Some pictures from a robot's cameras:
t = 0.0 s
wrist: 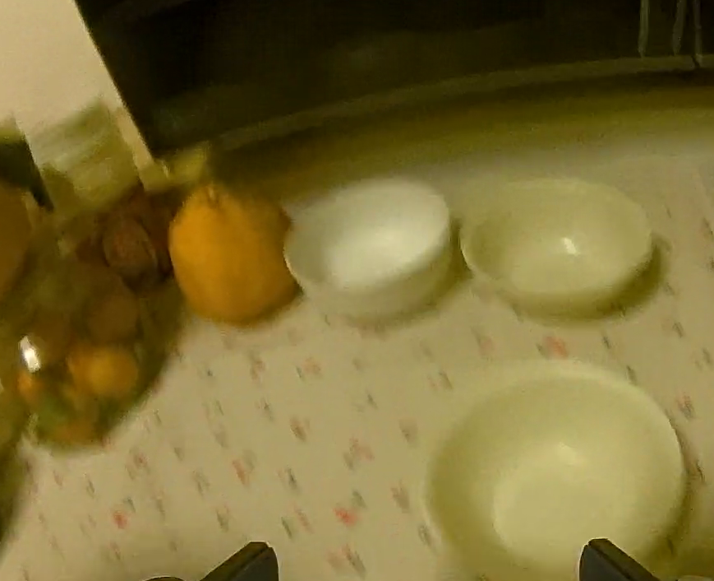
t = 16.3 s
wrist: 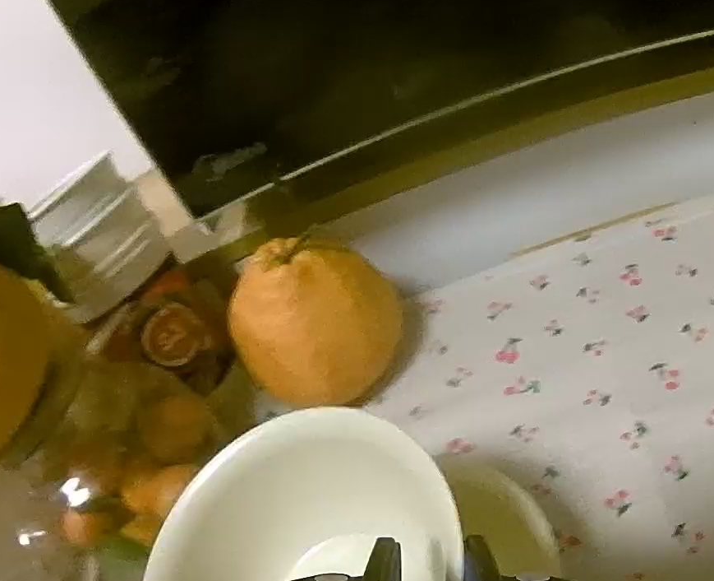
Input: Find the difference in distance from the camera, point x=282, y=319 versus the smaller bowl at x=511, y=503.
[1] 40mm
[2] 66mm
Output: 2
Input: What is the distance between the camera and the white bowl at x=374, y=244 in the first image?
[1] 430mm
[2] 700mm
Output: 1
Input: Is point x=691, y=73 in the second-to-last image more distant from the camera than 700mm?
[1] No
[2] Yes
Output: 1
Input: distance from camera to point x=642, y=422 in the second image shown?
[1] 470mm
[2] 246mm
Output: 2
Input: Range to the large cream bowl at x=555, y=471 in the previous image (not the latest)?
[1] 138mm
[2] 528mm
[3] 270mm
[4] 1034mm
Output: 3
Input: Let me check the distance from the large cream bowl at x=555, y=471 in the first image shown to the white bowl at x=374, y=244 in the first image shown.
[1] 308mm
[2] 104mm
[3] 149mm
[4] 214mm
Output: 4
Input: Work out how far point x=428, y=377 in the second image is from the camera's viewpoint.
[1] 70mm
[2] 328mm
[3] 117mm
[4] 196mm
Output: 2
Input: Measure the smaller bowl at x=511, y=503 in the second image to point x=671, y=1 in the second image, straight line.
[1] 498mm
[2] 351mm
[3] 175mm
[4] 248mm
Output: 4
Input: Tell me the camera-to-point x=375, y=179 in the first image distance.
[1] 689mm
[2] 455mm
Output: 2
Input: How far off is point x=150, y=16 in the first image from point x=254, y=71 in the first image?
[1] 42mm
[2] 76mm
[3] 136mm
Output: 2
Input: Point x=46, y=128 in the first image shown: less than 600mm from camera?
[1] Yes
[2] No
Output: 1
